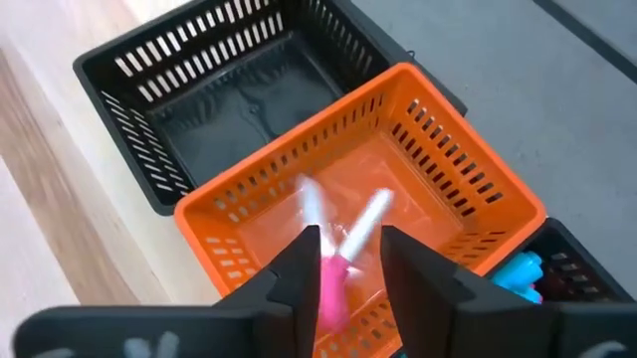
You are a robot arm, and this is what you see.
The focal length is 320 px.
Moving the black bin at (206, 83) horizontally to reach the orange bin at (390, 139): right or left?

right

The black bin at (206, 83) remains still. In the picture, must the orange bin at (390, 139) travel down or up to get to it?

up

